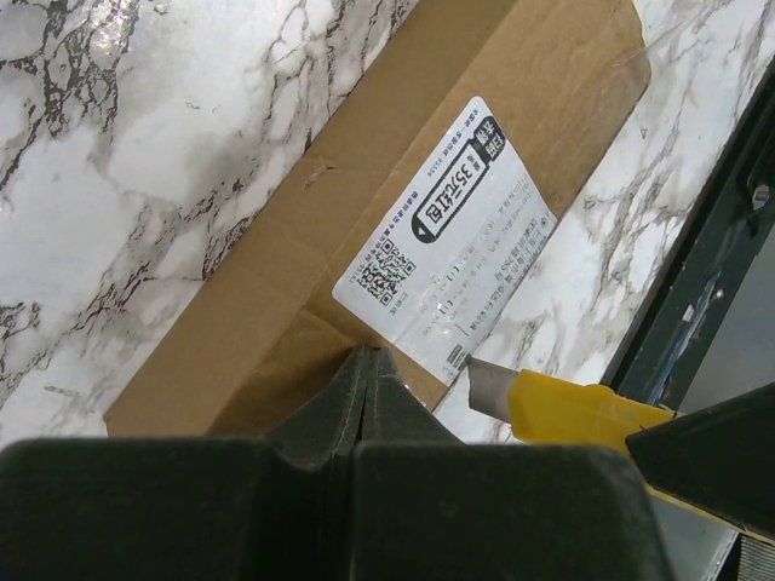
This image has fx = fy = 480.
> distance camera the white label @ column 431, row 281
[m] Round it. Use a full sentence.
The white label @ column 431, row 281 is at a depth of 0.15 m.
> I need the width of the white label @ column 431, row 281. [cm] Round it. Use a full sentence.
To grasp the white label @ column 431, row 281, the gripper must open about 7 cm.
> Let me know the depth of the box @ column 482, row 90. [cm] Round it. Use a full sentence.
The z-distance from the camera to the box @ column 482, row 90 is 14 cm.
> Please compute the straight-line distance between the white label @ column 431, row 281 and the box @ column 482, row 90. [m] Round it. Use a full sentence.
The real-world distance between the white label @ column 431, row 281 and the box @ column 482, row 90 is approximately 0.06 m.
